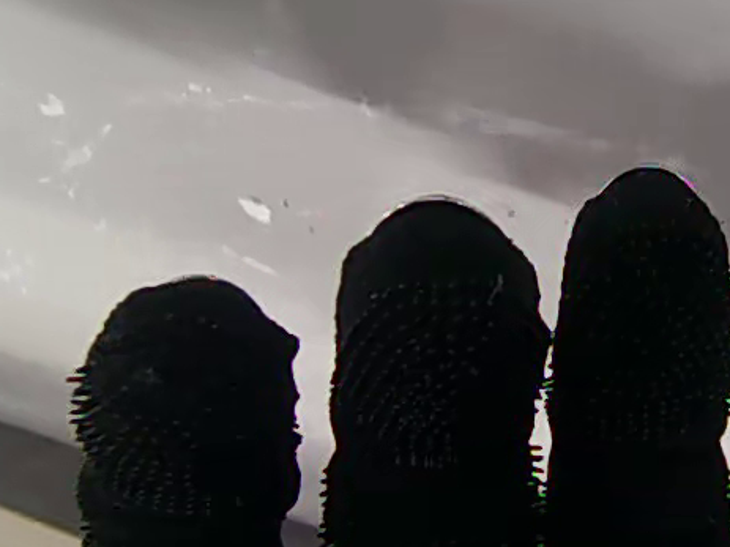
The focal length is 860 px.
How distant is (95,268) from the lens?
243 mm

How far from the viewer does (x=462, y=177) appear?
0.13 m

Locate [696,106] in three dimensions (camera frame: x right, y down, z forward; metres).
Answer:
(0.040, -0.020, 0.099)

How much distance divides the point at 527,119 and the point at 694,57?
0.091ft

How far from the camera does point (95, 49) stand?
0.15 meters

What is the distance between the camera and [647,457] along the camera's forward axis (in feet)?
0.28

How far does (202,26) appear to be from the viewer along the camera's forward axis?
130mm

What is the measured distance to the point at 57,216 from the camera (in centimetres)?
22.0

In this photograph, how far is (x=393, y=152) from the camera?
0.14 m

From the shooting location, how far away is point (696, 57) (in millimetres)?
92

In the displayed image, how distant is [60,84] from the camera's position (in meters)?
0.16

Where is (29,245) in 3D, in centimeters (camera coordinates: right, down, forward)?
(-8.0, -0.7, 24.5)

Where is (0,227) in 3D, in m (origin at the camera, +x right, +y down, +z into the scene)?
(-0.085, -0.011, 0.241)

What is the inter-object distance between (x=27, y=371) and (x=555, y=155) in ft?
1.03
